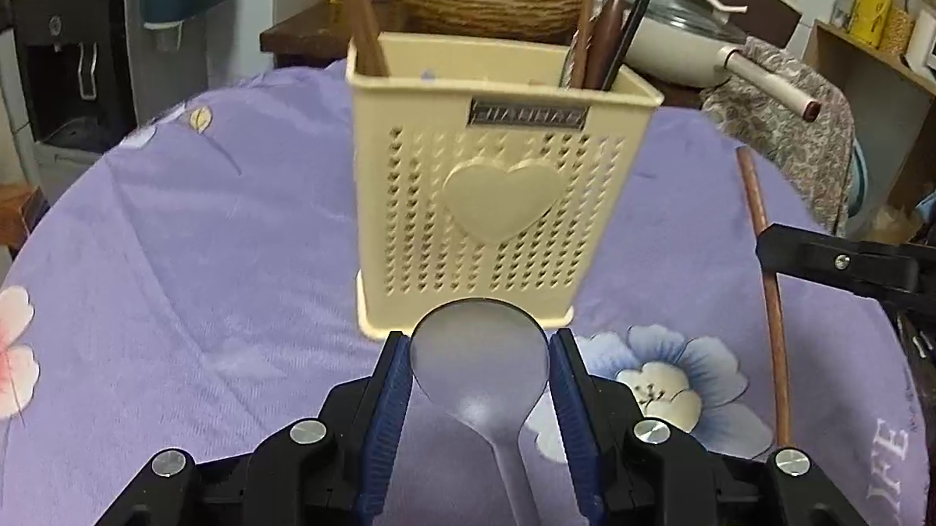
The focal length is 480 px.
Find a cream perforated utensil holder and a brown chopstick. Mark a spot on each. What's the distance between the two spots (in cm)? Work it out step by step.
Cream perforated utensil holder: at (489, 175), depth ~ 21.2 cm
Brown chopstick: at (364, 26), depth ~ 21.3 cm
Offset across the image ~ 9.5 cm
Depth offset = 21.3 - 21.2 = 0.1 cm
Distance = sqrt(offset across the image**2 + depth offset**2) = sqrt(9.5**2 + 0.1**2) = 9.5 cm
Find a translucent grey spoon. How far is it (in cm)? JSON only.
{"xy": [476, 354], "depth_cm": 12.6}
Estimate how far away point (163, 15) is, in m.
0.576
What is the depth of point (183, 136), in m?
0.404
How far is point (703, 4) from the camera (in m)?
0.800
